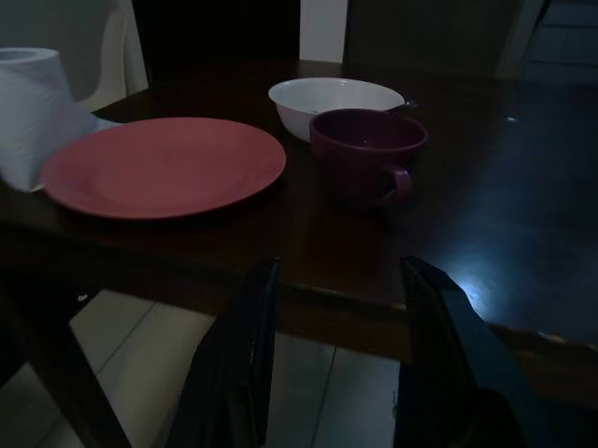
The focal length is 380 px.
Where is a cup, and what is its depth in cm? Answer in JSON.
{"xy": [364, 148], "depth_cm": 28.1}
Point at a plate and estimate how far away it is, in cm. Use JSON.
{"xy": [163, 167], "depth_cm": 36.9}
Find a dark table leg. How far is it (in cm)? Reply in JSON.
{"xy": [30, 315], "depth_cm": 38.9}
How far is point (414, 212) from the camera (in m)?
0.324
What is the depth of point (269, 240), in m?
0.283
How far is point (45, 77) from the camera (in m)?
0.329
